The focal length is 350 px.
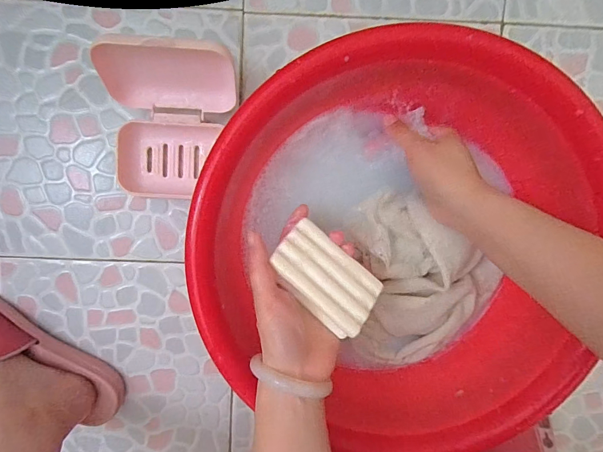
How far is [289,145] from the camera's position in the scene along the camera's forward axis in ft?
1.200

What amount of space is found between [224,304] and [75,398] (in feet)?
0.773

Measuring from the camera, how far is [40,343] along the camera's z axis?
1.281 ft

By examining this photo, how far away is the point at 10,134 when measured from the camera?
0.378 metres

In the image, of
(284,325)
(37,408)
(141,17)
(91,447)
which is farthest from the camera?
(91,447)

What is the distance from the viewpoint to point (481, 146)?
38.5 cm

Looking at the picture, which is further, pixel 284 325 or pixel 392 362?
pixel 392 362

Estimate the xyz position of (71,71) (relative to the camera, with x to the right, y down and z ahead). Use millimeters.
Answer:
(-264, -177, 378)

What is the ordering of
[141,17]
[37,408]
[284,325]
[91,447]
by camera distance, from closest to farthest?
[284,325]
[37,408]
[141,17]
[91,447]

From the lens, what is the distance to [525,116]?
32.1cm

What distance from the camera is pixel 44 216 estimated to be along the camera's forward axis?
395mm

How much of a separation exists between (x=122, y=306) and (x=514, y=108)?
1.534 feet

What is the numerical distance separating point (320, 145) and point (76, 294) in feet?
1.134

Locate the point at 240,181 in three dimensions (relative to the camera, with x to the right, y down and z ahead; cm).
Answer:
(-5.8, -4.1, 32.0)

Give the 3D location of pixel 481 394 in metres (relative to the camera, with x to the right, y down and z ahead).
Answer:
(0.174, 0.165, 0.357)

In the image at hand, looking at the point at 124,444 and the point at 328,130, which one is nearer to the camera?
the point at 328,130

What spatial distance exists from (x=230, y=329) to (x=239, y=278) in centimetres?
4.7

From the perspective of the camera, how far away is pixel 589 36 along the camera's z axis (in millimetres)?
421

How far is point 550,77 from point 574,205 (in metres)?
0.117

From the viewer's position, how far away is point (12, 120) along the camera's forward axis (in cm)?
37.7

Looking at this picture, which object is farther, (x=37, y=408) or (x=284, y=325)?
(x=37, y=408)

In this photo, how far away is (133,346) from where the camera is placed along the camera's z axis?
1.402 feet

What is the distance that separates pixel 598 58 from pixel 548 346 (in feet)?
1.081
